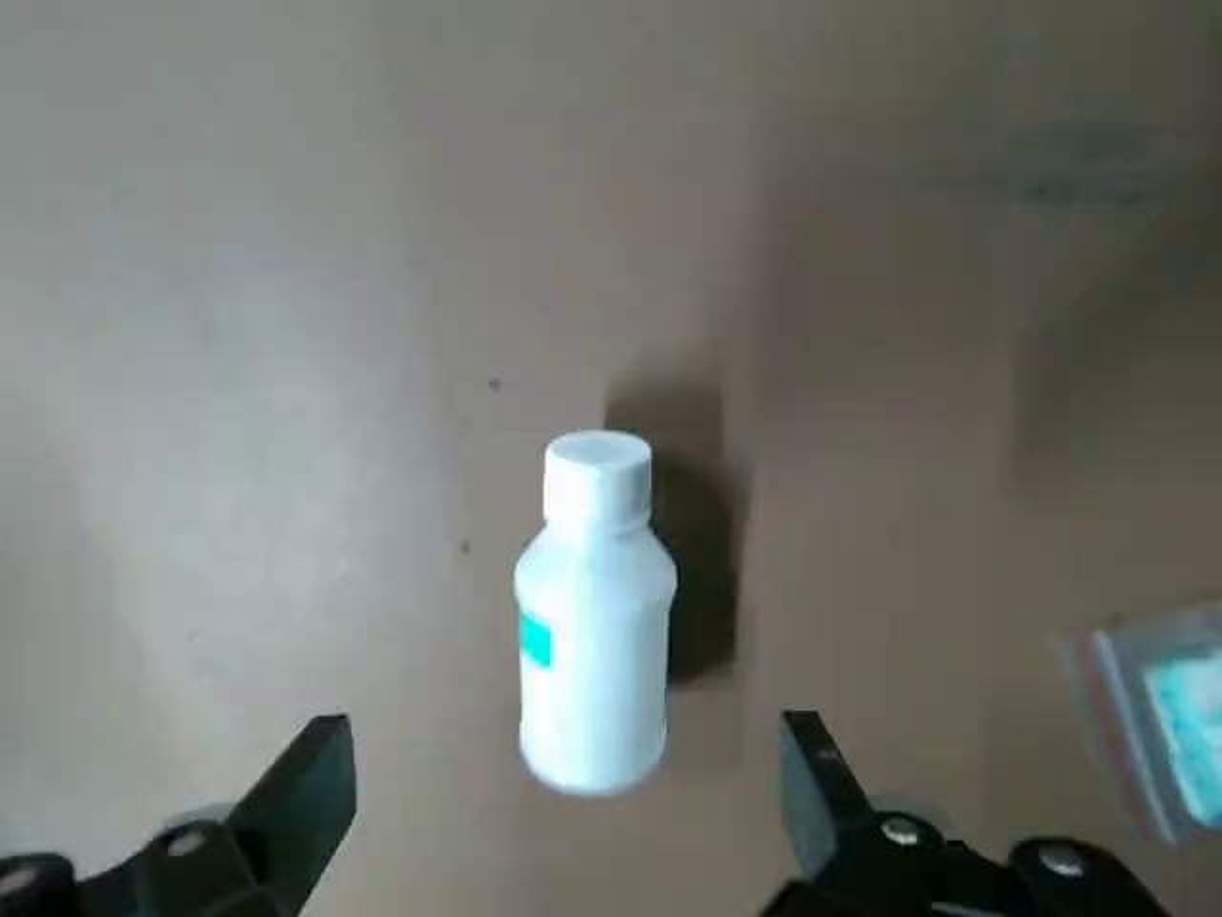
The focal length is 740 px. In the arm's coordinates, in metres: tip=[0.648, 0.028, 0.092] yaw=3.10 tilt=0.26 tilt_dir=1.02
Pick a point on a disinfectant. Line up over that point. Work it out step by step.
Disinfectant: pixel (596, 660)
Going straight down, the gripper lands at: (601, 615)
Error right in the image ≈ -0.001 m
Error up in the image ≈ -0.014 m
Image right, in the arm's axes = (cos(yaw), sin(yaw)) = (cos(3.10), sin(3.10)) = (-0.999, 0.042)
Image up, in the arm's axes = (-sin(yaw), cos(yaw)) = (-0.042, -0.999)
Move = error right × image right + error up × image up = -0.001 × (-0.999, 0.042) + (-0.014) × (-0.042, -0.999) = (0.002, 0.014) m
Target = tip + move = (0.648, 0.028) + (0.002, 0.014) = (0.650, 0.042) m
Length of the move = √(0.002² + 0.014²) = 0.014 m
Lined up before the move (within 0.02 m)? 0.014 < 0.02, so yes
